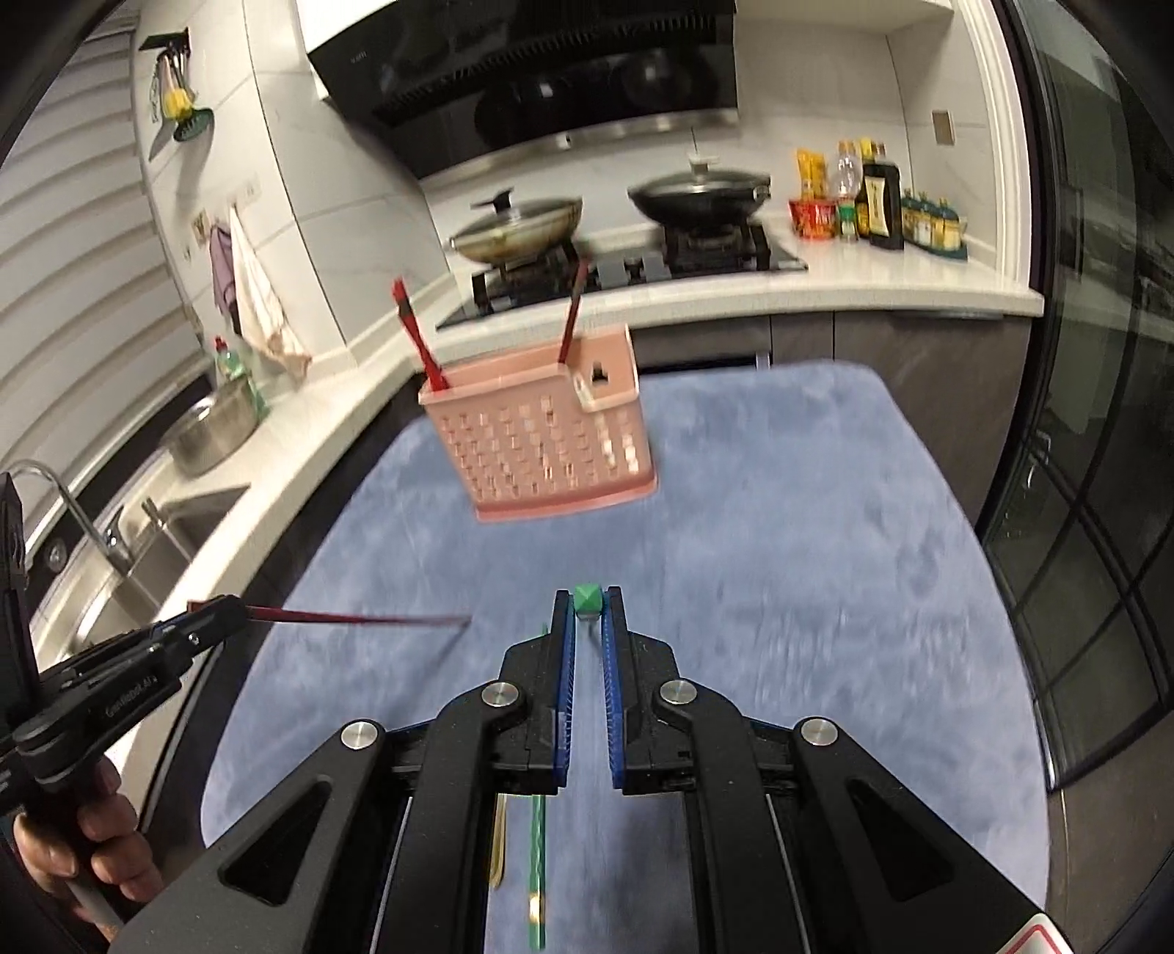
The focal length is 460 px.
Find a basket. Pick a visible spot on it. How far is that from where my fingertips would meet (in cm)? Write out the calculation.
Where the fingertips would meet: at (593, 619), depth ~ 12.9 cm
Basket: at (540, 435), depth ~ 38.6 cm
Ahead = object depth - fingertip depth = 38.6 - 12.9 = 25.7 cm
Right of the fingertips ~ -4.4 cm
Down from the fingertips ~ -8.6 cm
Total distance = sqrt(ahead**2 + right**2 + down**2) = sqrt(25.7**2 + (-4.4)**2 + (-8.6)**2) = 27.5 cm
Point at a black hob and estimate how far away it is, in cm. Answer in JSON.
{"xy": [739, 249], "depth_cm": 82.7}
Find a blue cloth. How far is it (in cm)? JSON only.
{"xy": [805, 558], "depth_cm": 32.8}
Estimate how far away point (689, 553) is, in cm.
36.4
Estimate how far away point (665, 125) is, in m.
0.864
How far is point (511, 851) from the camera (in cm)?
21.3
